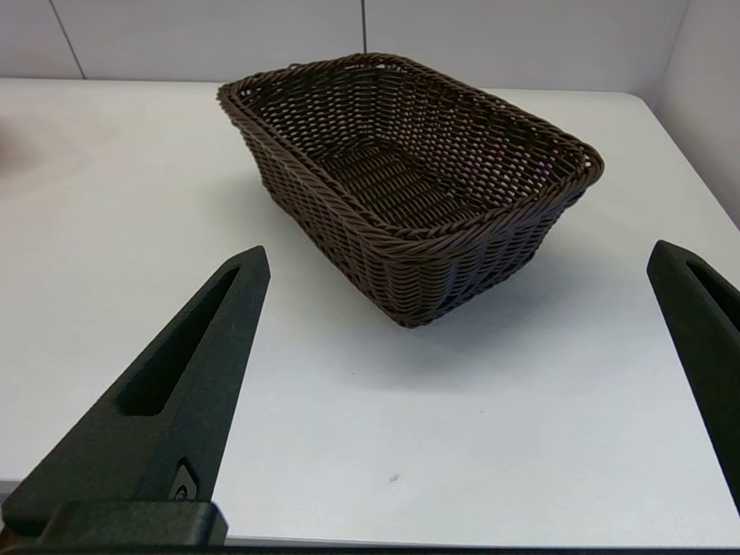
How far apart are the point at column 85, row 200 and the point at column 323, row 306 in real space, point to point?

It's about 28.4cm.

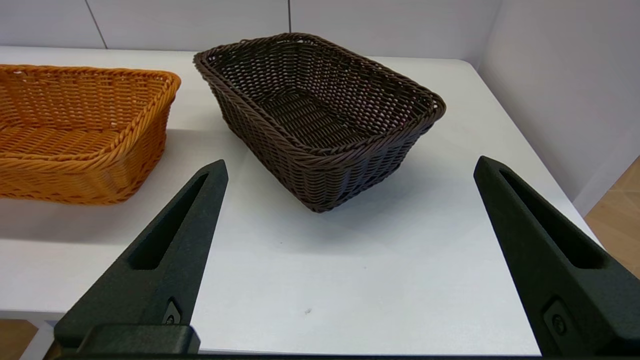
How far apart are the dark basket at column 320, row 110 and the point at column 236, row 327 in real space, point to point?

It's about 35.1cm.

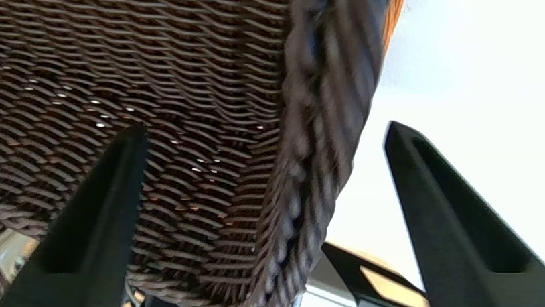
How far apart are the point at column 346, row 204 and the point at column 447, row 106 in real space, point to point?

It's about 11.4cm.

